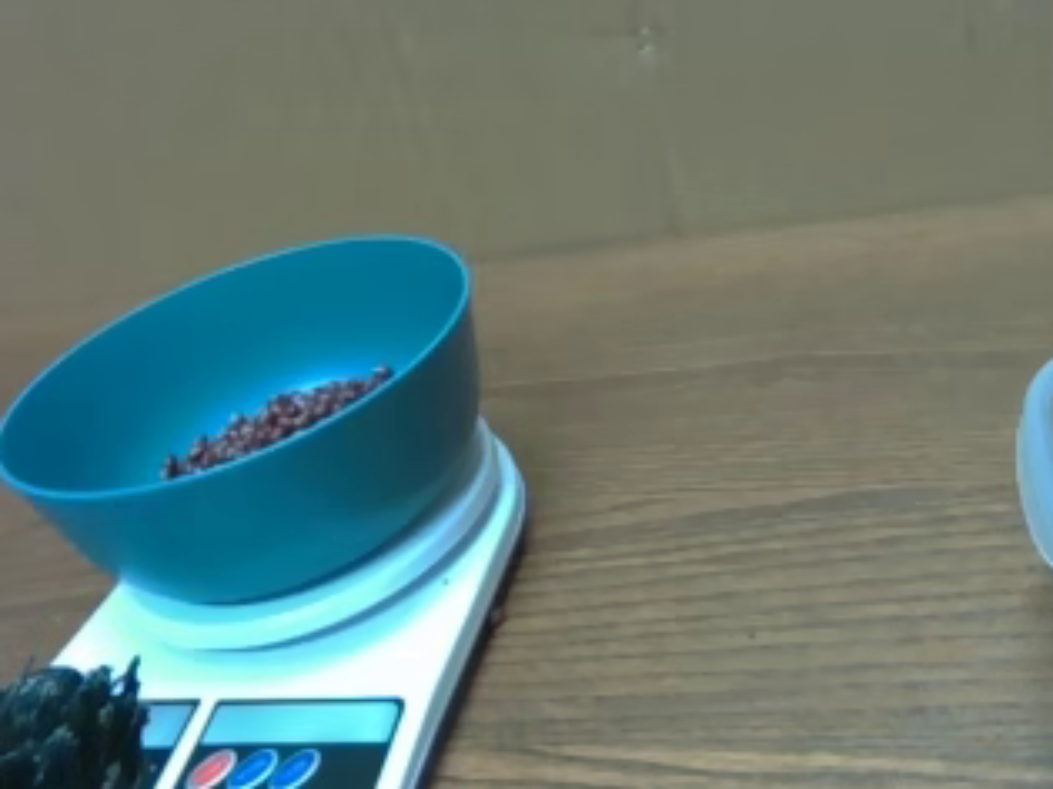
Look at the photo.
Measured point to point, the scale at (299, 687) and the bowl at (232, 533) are 6 cm apart.
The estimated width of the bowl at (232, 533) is 14 cm.
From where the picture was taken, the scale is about 34 cm away.
